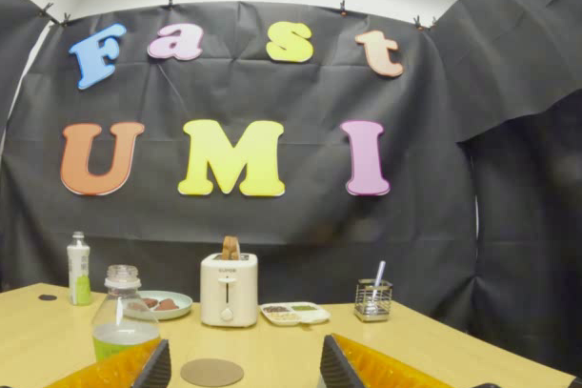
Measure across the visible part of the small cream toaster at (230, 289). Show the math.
Real size ≈ 12.2 cm
Opposite edges: (200, 289), (256, 289)
Size in pixels = 256 - 200 = 56 px
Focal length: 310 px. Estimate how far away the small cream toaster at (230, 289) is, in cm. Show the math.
Depth = focal length × real size / size in pixels = 310 × 12.2 / 56 = 67.5 cm
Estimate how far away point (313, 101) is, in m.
0.982
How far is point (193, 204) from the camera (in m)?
0.939
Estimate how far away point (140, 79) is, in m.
0.977
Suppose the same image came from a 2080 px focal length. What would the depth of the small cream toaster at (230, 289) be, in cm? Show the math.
Depth = focal length × real size / size in pixels = 2080 × 12.2 / 56 = 453.1 cm
